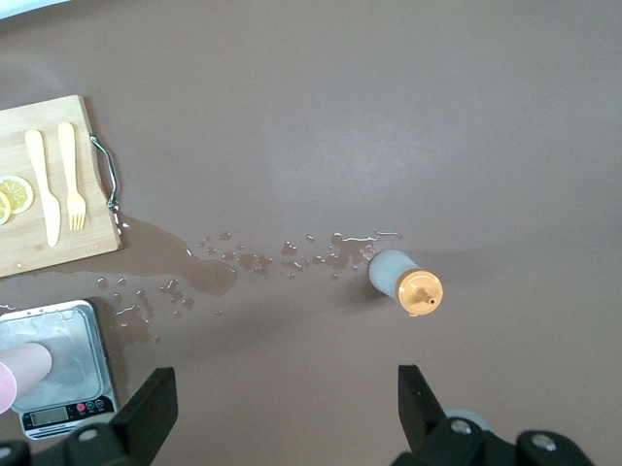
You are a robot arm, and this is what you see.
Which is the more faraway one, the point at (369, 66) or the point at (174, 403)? That would be the point at (369, 66).
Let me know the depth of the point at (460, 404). The depth is 61.8 cm.
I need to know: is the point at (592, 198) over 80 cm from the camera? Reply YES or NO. NO
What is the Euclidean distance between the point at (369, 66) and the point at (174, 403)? My estimate is 55.0 cm.
